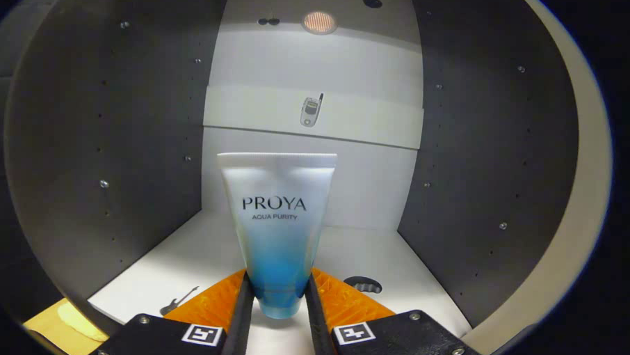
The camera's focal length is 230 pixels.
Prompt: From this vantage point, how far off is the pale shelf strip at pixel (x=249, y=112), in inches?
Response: approx. 11.8 in

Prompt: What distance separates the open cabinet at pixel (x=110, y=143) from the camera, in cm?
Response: approx. 12.7 cm

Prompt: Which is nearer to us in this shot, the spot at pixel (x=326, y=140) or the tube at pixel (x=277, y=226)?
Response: the tube at pixel (x=277, y=226)

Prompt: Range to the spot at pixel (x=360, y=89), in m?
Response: approx. 0.305 m

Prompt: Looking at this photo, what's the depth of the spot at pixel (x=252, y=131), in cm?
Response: approx. 30.5 cm

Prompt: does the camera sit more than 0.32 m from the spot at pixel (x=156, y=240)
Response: no

